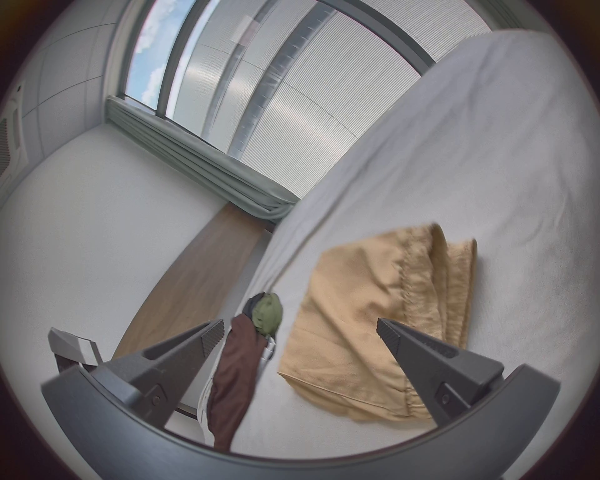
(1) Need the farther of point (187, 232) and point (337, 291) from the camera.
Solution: That would be point (187, 232).
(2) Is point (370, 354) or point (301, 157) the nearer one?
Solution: Point (370, 354) is nearer.
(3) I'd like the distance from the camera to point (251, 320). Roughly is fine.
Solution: Its depth is about 45 centimetres.
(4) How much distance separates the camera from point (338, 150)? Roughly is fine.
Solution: About 103 centimetres.
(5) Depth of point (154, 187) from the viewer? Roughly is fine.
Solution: 102 centimetres.
